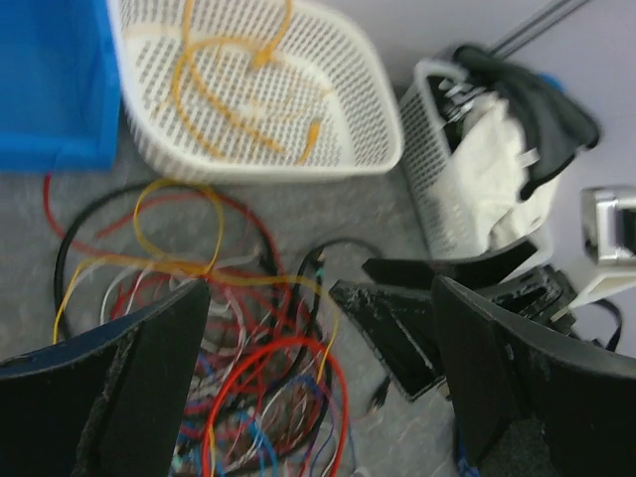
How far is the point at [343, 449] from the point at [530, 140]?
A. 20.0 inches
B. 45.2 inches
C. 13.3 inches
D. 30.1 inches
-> A
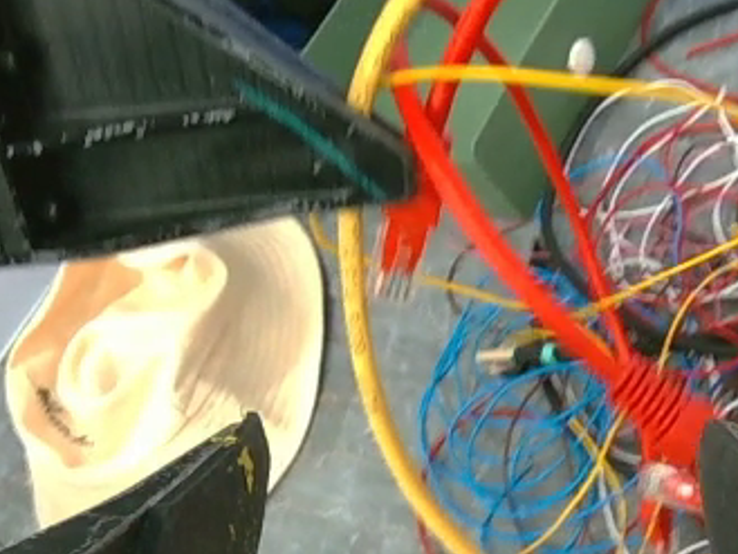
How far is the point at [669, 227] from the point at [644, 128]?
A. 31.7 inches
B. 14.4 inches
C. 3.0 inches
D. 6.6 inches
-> C
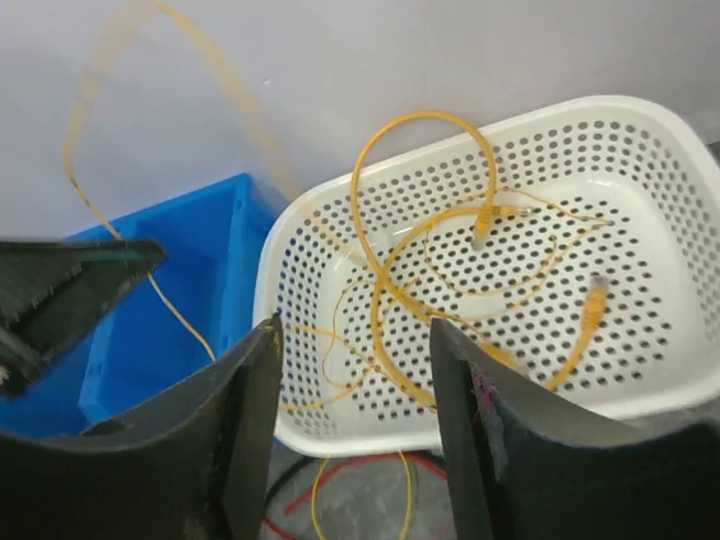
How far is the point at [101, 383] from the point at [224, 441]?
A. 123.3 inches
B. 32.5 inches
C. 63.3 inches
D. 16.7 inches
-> D
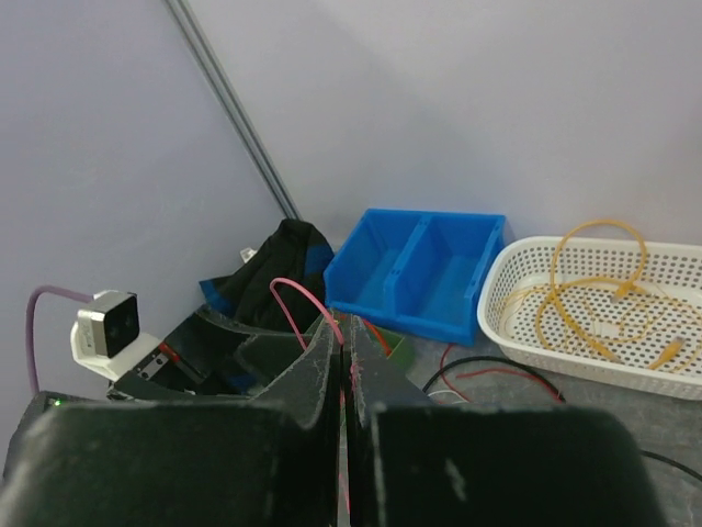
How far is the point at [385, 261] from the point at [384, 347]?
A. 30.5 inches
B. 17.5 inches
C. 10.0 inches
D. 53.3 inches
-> C
